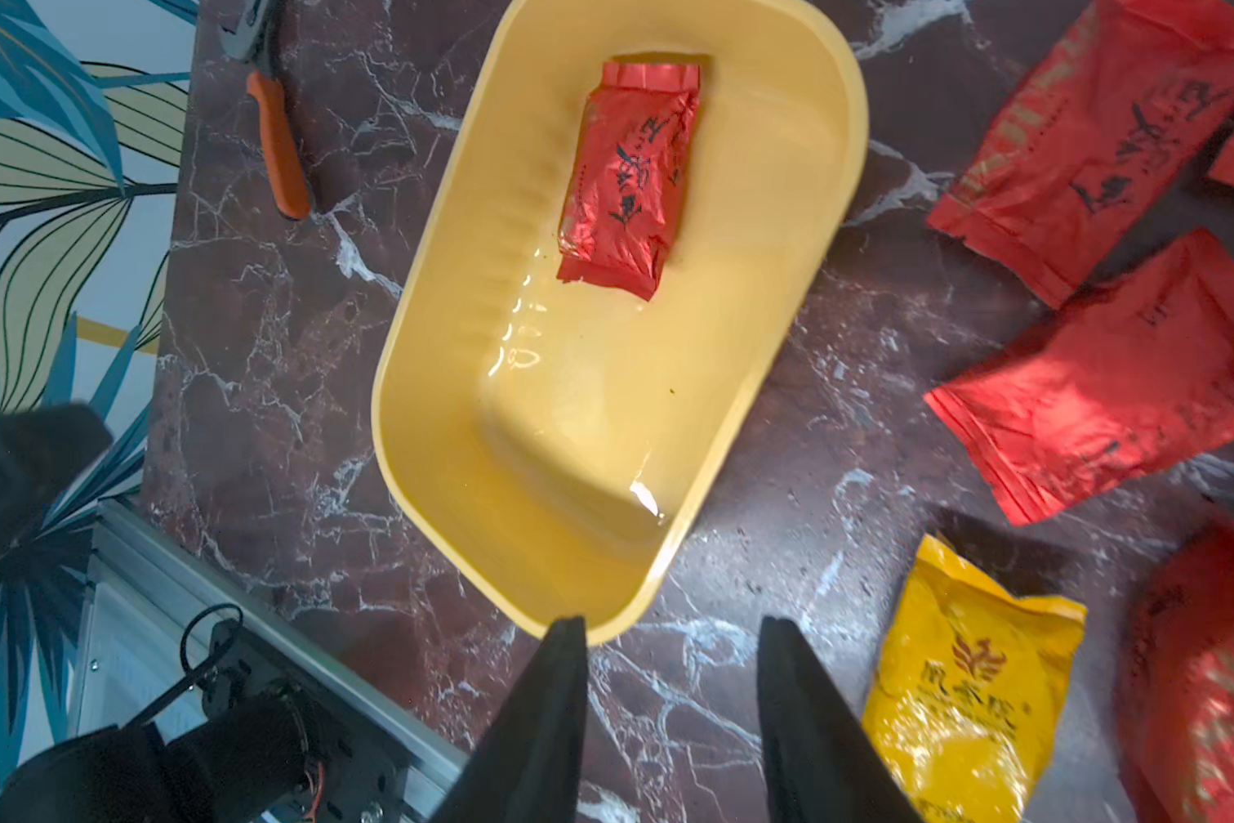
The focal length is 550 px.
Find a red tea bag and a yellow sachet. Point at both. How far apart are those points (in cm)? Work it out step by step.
Red tea bag: pixel (625, 188), depth ≈ 24.3 cm
Yellow sachet: pixel (979, 648), depth ≈ 19.2 cm
Difference across the image ≈ 20.6 cm
Depth difference = 24.3 - 19.2 = 5.1 cm
Straight-line distance = sqrt(difference across the image^2 + depth difference^2) = sqrt(20.6^2 + 5.1^2) = 21.2 cm
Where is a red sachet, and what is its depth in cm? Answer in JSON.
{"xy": [1110, 117], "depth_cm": 17.5}
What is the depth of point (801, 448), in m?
0.25
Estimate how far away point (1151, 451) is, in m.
0.17
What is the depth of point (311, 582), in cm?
38.4
